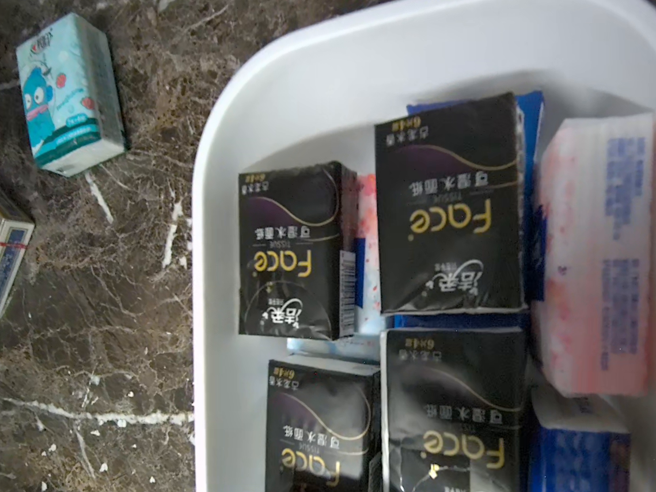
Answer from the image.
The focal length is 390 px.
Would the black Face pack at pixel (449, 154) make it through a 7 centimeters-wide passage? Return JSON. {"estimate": true}
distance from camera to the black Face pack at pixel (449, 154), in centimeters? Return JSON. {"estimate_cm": 12.3}
